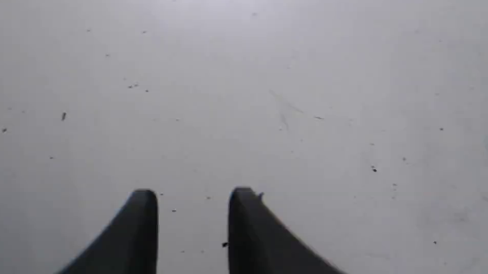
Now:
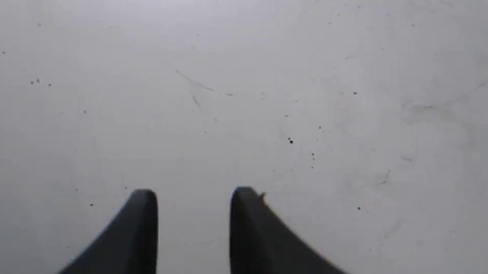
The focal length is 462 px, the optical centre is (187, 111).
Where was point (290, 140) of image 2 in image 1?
[373, 169]
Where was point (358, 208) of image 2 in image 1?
[434, 243]
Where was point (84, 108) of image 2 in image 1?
[177, 115]
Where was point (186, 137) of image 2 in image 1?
[271, 154]
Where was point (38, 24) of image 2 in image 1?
[142, 32]
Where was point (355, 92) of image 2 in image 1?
[440, 128]
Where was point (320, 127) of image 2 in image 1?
[403, 159]
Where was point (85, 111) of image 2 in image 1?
[178, 118]
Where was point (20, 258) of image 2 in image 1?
hidden
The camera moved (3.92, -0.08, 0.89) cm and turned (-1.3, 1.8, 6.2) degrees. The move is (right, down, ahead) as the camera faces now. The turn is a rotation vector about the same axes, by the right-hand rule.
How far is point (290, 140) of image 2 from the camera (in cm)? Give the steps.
Match in image 1: (373, 169)
Lens distortion: small
With the camera's turn undone = (373, 169) rotated by (1.3, -1.8, -6.2) degrees = (361, 138)
Parallax in x = 361 − 290 = 71 px
Pixels from centre = 361 − 187 = 174 px
Depth = (focal length × move right − pixels from centre × move ahead) ÷ parallax = (462 × 3.92 − 174 × 0.89) ÷ 71 = (1811.04 − 154.86) ÷ 71 = 1656.18 ÷ 71 = 23.3 cm
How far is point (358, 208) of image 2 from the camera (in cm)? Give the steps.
Match in image 1: (434, 243)
Lens distortion: small
With the camera's turn undone = (434, 243) rotated by (1.3, -1.8, -6.2) degrees = (426, 204)
Parallax in x = 426 − 358 = 68 px
Pixels from centre = 426 − 187 = 239 px
Depth = (focal length × move right − pixels from centre × move ahead) ÷ parallax = (462 × 3.92 − 239 × 0.89) ÷ 68 = (1811.04 − 212.71) ÷ 68 = 1598.33 ÷ 68 = 23.5 cm
